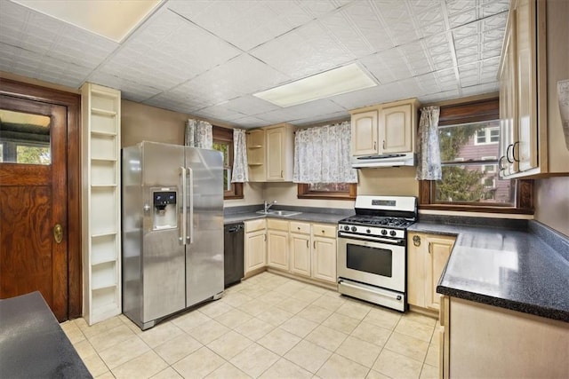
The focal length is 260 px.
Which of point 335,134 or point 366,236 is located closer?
point 366,236

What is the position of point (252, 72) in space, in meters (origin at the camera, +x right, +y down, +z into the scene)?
(-0.29, -1.04, 2.29)

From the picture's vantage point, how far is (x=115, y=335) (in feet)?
7.81

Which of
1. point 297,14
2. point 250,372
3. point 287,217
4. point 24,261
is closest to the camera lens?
point 297,14

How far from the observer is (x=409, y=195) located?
336 centimetres

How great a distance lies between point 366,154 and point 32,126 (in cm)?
356

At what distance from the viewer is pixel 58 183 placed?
2562mm

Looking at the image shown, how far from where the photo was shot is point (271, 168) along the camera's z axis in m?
4.34

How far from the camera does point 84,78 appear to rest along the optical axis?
2.40 m

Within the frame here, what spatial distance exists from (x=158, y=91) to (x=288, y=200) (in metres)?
2.61

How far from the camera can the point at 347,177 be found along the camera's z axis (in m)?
3.80

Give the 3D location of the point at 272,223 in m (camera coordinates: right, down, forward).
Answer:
(-0.19, 0.52, 3.98)

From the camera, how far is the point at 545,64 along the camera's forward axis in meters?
1.03

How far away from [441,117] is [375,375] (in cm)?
281

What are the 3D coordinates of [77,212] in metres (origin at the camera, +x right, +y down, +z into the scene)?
(-2.15, 0.24, 2.68)

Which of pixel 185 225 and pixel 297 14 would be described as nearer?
pixel 297 14

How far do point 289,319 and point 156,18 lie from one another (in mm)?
2776

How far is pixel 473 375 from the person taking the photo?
1.17 meters

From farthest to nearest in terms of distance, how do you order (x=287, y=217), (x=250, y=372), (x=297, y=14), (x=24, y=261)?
(x=287, y=217)
(x=24, y=261)
(x=250, y=372)
(x=297, y=14)

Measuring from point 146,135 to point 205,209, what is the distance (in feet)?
4.12

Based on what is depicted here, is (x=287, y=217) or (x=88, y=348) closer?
(x=88, y=348)

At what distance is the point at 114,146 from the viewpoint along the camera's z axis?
2775 mm

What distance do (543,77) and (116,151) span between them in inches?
130
